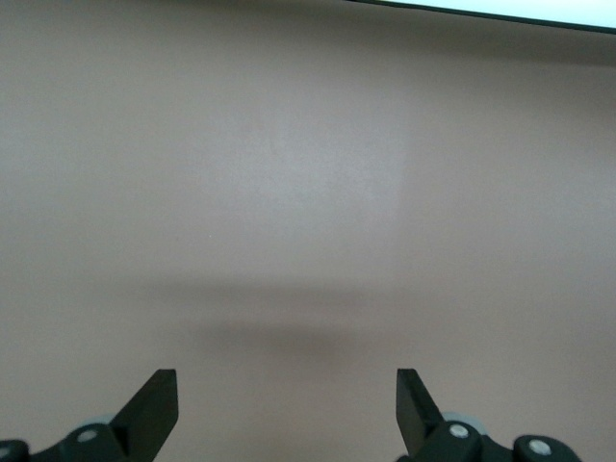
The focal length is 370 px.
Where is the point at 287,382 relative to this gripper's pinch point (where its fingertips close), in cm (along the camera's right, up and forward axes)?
(-2.5, -15.9, 39.3)

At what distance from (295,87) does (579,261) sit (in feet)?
1.69

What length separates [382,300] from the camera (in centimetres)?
56.2

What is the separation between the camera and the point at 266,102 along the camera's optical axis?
538mm

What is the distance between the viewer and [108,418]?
542mm

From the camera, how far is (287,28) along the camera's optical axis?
53.5 centimetres

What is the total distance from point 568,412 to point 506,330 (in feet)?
0.56

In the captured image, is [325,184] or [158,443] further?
[325,184]

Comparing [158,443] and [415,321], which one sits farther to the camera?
[415,321]

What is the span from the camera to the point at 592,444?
1.949ft

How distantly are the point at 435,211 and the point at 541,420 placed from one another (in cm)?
37.6

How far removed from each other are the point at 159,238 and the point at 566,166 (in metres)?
0.62

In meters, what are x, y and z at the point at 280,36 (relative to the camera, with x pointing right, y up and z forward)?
(-0.044, 0.287, 0.535)

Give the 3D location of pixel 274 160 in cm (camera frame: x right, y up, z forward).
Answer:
(-5.3, 10.9, 54.3)

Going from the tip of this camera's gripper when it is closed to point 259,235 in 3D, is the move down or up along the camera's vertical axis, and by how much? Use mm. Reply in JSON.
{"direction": "up", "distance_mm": 62}

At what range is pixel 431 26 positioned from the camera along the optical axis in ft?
1.80

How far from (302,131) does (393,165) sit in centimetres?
14.3

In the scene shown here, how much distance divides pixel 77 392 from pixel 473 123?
708 millimetres

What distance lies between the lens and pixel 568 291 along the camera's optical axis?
58.1 cm

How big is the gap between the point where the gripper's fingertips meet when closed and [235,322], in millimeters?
403

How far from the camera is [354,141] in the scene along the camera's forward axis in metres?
0.55

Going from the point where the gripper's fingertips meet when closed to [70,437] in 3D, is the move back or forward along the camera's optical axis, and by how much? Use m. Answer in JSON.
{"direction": "back", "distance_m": 0.060}

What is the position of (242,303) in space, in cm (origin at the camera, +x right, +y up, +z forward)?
(-10.1, -10.1, 54.9)

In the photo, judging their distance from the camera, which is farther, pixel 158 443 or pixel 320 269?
pixel 320 269

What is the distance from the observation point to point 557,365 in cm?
58.5
